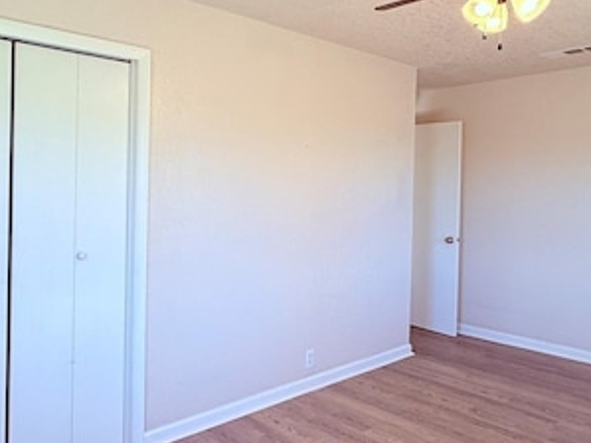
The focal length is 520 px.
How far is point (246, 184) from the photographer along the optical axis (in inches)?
127

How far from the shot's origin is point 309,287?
148 inches

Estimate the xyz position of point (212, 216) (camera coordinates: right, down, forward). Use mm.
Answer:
(-510, -37, 3055)

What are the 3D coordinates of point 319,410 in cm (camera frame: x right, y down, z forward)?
(12, 121, 352)

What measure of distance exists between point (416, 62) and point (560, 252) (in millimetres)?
2104

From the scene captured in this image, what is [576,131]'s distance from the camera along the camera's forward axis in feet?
15.7

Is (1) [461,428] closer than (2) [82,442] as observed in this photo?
No

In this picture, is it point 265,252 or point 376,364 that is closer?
point 265,252

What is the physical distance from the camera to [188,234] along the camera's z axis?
2.94m

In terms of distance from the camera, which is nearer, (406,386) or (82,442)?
(82,442)

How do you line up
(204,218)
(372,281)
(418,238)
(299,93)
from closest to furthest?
(204,218), (299,93), (372,281), (418,238)

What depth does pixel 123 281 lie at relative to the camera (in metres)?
2.72

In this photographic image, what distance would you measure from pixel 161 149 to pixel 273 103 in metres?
0.93

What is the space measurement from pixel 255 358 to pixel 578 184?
10.5 feet

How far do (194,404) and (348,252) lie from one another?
1641 mm

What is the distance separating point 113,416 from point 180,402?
0.40 metres

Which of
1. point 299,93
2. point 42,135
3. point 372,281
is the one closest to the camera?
point 42,135

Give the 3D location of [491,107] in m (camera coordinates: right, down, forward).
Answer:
(1.84, -1.12, 5.27)

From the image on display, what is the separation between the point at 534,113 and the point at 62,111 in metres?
4.20

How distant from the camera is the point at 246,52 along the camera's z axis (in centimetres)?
316

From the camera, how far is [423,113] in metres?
5.77

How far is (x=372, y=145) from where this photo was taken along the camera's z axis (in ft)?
13.9

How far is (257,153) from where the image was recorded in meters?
3.29
